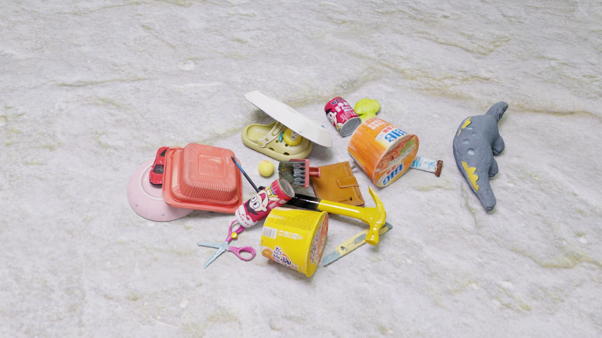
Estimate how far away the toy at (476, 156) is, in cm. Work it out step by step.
Opposite edges: (501, 101), (486, 210)
Actual size parallel to the image plane ≈ 28.0 cm
Size in the image = √((501 - 486)² + (210 - 101)²) = 110 px
Focal length ≈ 430 px
Distance = focal length · actual size / size in the image = 430 · 28.0 / 110 = 109.5 cm
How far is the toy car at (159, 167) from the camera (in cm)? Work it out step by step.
Opposite edges: (163, 146), (155, 186)
Actual size parallel to the image plane ≈ 9.5 cm
Size in the image = √((163 - 155)² + (186 - 146)²) = 41 px
Distance = focal length · actual size / size in the image = 430 · 9.5 / 41 = 99.6 cm
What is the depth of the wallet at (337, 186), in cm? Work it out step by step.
Opposite edges: (310, 182), (357, 182)
Actual size parallel to the image plane ≈ 11.3 cm
Size in the image = 357 - 310 = 47 px
Distance = focal length · actual size / size in the image = 430 · 11.3 / 47 = 103.4 cm
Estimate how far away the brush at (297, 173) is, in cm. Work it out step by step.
Opposite edges: (278, 173), (320, 173)
Actual size parallel to the image plane ≈ 9.8 cm
Size in the image = 320 - 278 = 42 px
Distance = focal length · actual size / size in the image = 430 · 9.8 / 42 = 100.3 cm
